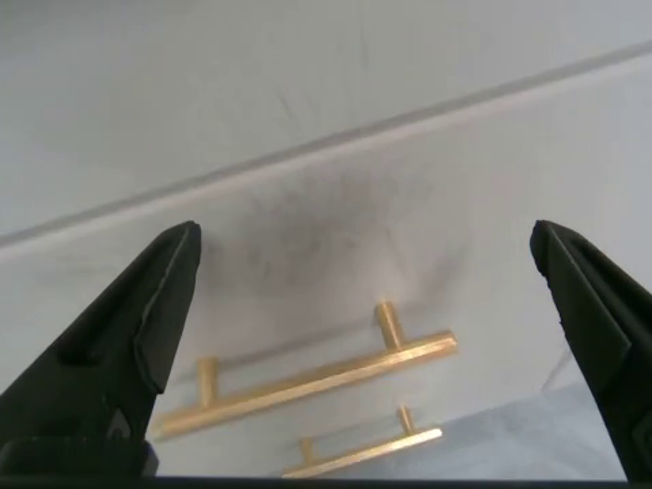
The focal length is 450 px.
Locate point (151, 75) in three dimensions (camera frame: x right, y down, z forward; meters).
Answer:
(-0.046, -0.045, 0.117)

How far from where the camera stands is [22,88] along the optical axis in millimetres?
111

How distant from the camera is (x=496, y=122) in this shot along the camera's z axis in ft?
0.53

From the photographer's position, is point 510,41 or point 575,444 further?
point 575,444

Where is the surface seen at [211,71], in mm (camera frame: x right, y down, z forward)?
(-31, -47, 120)

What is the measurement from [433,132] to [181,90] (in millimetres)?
86

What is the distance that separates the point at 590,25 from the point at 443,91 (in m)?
0.05

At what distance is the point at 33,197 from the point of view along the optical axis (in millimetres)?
137

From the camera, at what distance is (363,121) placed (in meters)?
0.14

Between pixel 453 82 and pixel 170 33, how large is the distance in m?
0.09

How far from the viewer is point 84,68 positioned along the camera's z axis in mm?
111

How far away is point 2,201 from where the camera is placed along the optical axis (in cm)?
13.6

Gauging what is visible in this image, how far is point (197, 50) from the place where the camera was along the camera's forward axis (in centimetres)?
11.5

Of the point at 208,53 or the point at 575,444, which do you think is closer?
the point at 208,53

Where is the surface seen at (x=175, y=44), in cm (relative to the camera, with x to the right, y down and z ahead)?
(-3.8, -5.1, 11.2)

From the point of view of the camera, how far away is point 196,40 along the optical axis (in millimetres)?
112

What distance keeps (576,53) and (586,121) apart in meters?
0.03

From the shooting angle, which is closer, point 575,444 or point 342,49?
point 342,49

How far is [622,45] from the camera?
0.483ft

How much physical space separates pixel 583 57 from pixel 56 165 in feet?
0.57
